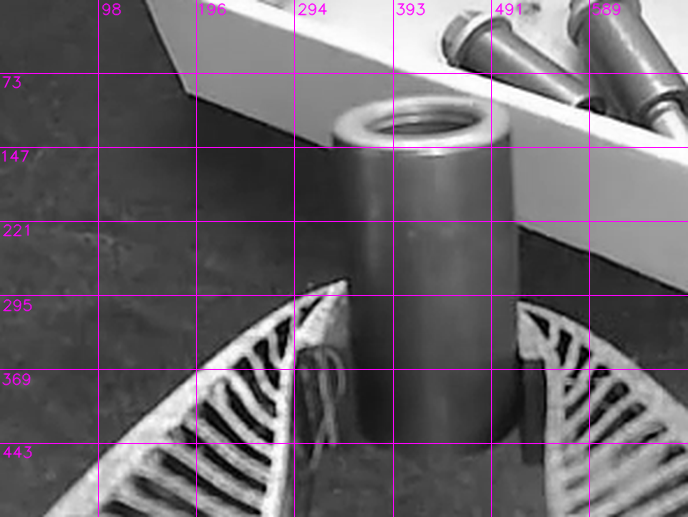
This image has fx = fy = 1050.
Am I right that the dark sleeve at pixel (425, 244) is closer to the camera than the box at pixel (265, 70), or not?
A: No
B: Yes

B

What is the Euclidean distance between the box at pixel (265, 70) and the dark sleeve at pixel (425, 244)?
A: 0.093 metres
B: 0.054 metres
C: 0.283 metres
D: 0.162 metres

D

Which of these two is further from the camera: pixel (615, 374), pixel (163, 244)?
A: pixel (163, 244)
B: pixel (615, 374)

A

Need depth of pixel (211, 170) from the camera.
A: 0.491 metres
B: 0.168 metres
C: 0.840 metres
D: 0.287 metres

D

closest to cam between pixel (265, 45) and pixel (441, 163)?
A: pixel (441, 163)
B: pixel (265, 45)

A

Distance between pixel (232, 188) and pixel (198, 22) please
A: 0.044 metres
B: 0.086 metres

A

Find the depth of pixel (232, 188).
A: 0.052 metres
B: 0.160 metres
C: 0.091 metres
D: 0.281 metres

D

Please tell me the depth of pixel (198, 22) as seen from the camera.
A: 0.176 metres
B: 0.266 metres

B

